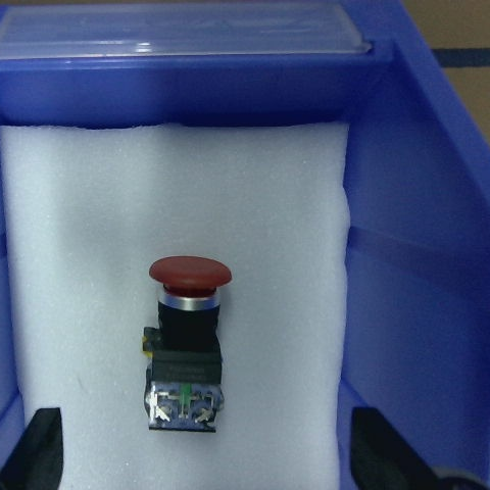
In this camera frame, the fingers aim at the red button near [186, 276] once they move up.
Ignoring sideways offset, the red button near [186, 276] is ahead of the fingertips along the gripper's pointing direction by 0.050 m.
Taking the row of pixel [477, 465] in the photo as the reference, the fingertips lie above it.
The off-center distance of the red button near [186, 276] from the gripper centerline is 0.007 m to the left.
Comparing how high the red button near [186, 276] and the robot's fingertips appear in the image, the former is higher.
